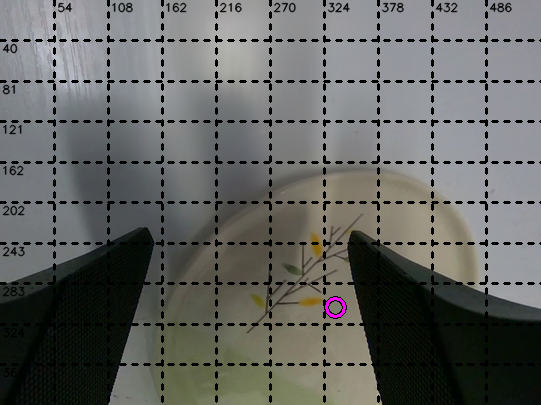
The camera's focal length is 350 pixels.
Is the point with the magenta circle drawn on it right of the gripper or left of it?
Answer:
right
